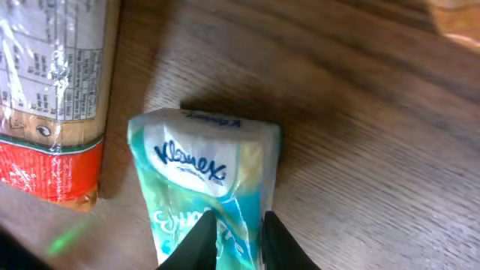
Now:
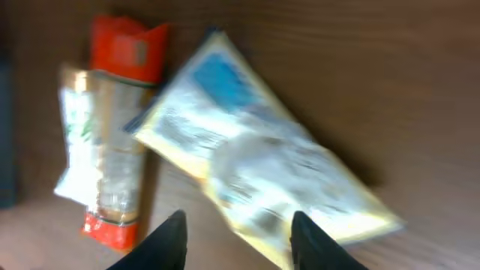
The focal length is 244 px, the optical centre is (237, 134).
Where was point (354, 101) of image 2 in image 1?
out of view
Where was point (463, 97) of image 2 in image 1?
out of view
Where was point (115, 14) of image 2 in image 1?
out of view
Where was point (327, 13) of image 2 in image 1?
out of view
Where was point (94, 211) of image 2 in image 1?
out of view
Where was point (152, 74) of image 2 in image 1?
out of view
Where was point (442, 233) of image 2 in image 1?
out of view
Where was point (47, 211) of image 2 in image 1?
out of view
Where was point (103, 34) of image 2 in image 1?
out of view
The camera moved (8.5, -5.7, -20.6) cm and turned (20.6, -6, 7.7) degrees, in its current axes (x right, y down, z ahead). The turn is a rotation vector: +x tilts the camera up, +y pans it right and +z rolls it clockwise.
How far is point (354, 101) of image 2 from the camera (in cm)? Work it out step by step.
Match in image 1: out of view, so can't triangulate
Estimated depth ~ 19.8 cm
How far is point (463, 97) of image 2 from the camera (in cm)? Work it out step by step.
Match in image 1: out of view, so can't triangulate
Estimated depth ~ 16.7 cm
